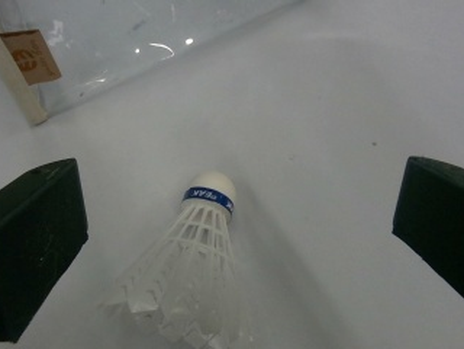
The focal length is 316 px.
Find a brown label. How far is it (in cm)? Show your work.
Location: (29, 55)
Edges: (19, 32), (44, 82)
Size in pixels = √((44 - 19)² + (82 - 32)²) = 56 px
Actual size ≈ 2.9 cm
Depth = focal length × actual size / size in pixels = 316 × 2.9 / 56 = 16.4 cm
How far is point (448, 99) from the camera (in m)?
0.19
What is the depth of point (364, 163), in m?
0.18
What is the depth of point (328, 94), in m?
0.19
